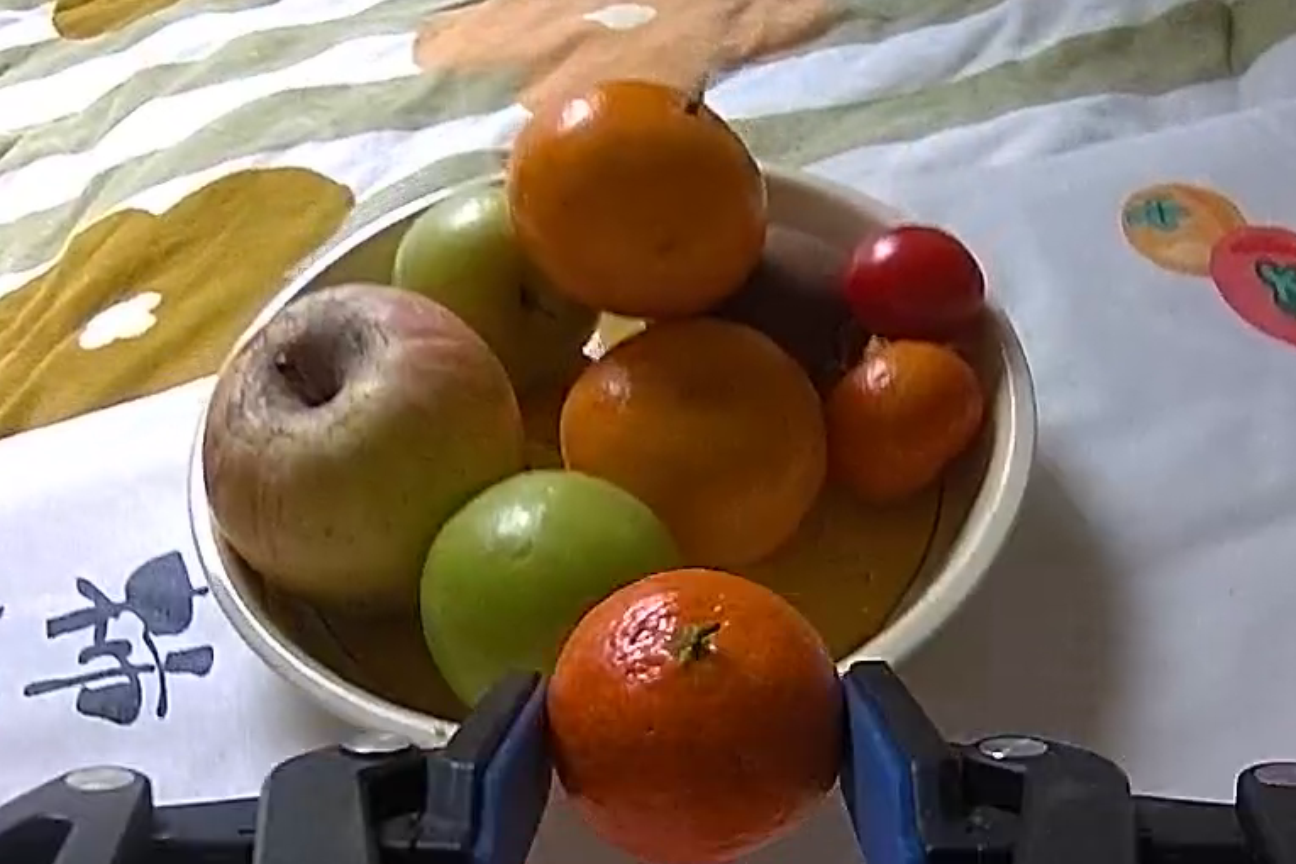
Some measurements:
Q1. Dragging the cream bowl near x=998, y=490 to the right in the image: toward the centre or away from the centre?
A1. away from the centre

Q2. If the robot turned its wrist camera as little as possible so that the cream bowl near x=998, y=490 ended up dead centre, would it turn right or left?
A2. right

